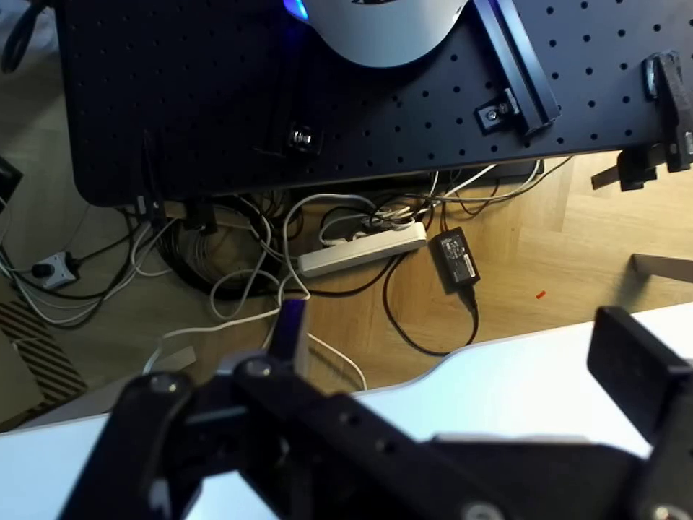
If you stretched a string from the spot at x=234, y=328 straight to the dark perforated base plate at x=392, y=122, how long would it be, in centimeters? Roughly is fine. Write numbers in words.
Ninety-nine centimetres

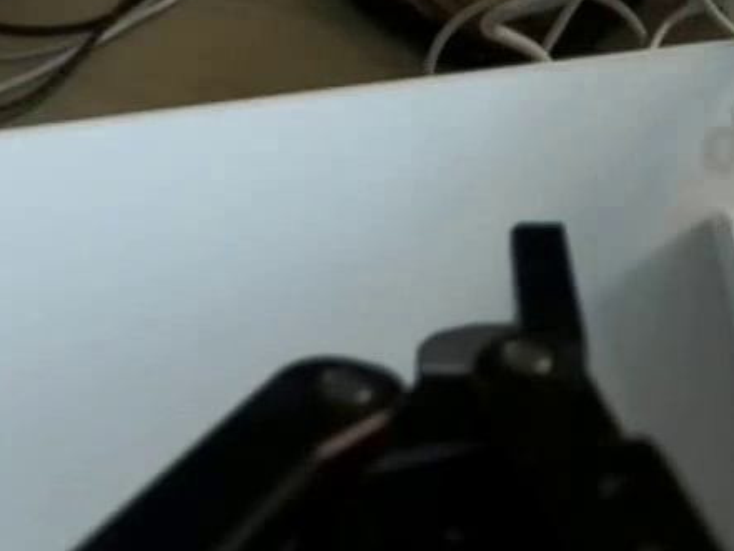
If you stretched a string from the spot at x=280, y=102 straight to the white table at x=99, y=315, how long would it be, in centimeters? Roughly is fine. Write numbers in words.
Nine centimetres

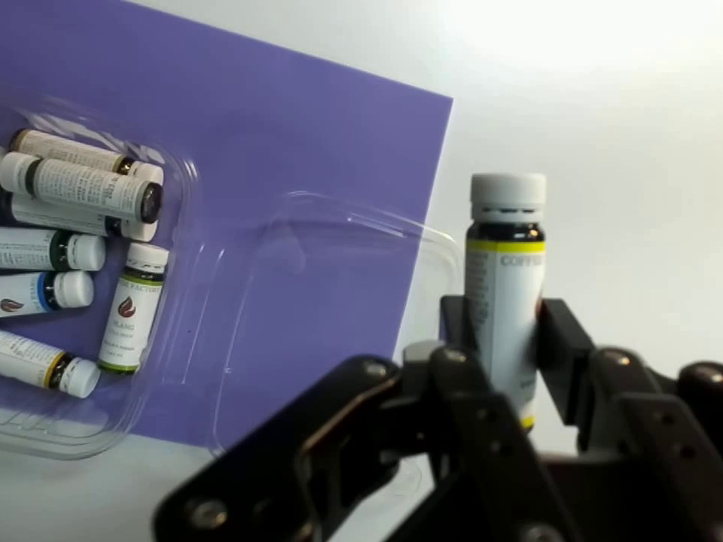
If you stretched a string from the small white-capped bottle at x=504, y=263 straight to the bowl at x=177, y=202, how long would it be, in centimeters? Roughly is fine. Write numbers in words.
Twenty-six centimetres

